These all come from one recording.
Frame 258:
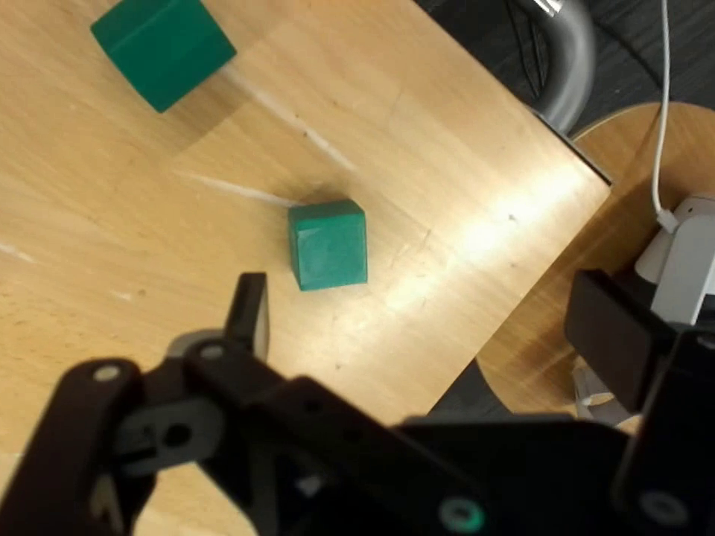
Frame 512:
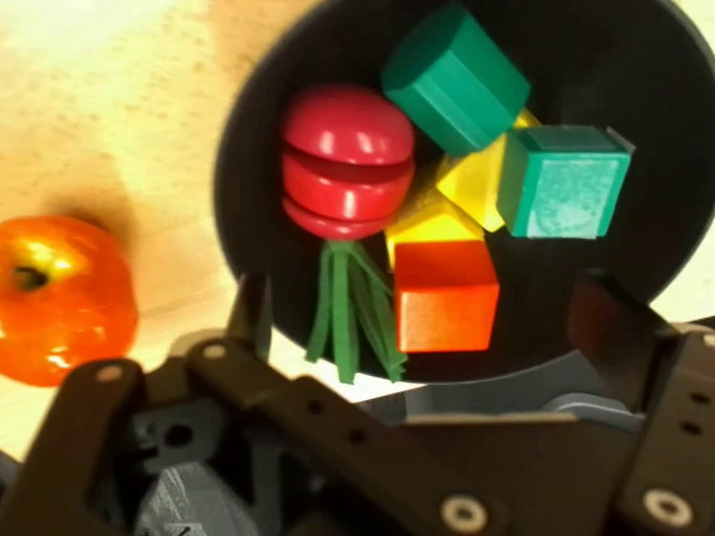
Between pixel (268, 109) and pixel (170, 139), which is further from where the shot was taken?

Pixel (170, 139)

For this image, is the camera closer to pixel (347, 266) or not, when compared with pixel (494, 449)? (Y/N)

N

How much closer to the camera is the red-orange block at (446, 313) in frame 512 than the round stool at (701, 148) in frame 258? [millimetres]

222mm

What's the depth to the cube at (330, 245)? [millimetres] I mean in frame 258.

About 240mm

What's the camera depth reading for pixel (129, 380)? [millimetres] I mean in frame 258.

About 101mm

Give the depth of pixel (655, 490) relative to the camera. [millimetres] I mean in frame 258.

About 71mm

